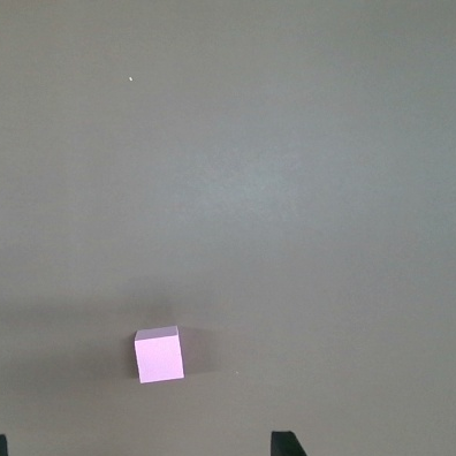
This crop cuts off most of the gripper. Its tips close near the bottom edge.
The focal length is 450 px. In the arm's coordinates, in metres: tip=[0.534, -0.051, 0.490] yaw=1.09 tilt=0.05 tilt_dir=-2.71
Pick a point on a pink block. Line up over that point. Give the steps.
Pink block: pixel (158, 344)
Going straight down, the gripper lands at: (172, 290)
Offset right in the picture ≈ -0.019 m
Offset up in the picture ≈ -0.068 m
Picture right, in the arm's axes = (cos(yaw), sin(yaw)) = (cos(1.09), sin(1.09)) = (0.462, 0.887)
Picture up, in the arm's axes = (-sin(yaw), cos(yaw)) = (-0.887, 0.462)
Move = offset right · picture right + offset up · picture up = -0.019 · (0.462, 0.887) + (-0.068) · (-0.887, 0.462) = (0.052, -0.048) m
New position = tip + move = (0.534, -0.051) + (0.052, -0.048) = (0.586, -0.099) m
Length of the move = √(0.052² + (-0.048)²) = 0.071 m
Lined up before moving (within 0.02 m)? 0.071 ≥ 0.02, so no
